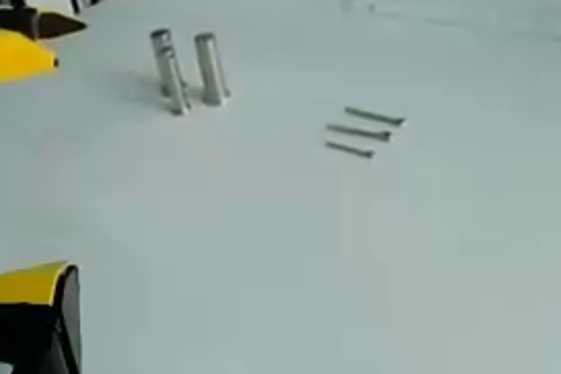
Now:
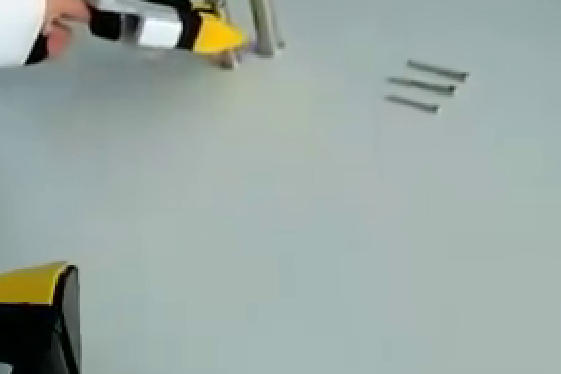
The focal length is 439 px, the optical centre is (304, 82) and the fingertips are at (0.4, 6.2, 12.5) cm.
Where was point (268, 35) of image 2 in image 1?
[214, 85]
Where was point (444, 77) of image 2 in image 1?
[381, 122]
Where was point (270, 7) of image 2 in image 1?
[216, 59]
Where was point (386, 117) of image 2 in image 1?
[327, 162]
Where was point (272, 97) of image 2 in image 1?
[219, 142]
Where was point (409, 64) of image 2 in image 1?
[347, 111]
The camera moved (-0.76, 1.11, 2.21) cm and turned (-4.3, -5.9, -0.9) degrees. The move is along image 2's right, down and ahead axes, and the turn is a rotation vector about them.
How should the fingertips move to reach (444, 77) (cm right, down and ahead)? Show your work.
Match in image 1: (381, 122)
Lens distortion: too large to triangulate
Depth ≈ 32.4 cm
Right of the camera ≈ 10.8 cm
Down from the camera ≈ -0.4 cm
Offset = (right, down, depth) - fingertips = (10.8, -0.4, 32.4) - (0.4, 6.2, 12.5) = (10.4, -6.6, 19.9) cm
Is that point where the fingertips would close? no
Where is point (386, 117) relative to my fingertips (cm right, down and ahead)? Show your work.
Match in image 1: (327, 162)
Lens distortion: too large to triangulate
Depth ≈ 29.5 cm
Right of the camera ≈ 5.7 cm
Down from the camera ≈ 2.4 cm
Offset = (right, down, depth) - fingertips = (5.7, 2.4, 29.5) - (0.4, 6.2, 12.5) = (5.3, -3.8, 17.0) cm
Is that point where the fingertips would close? no
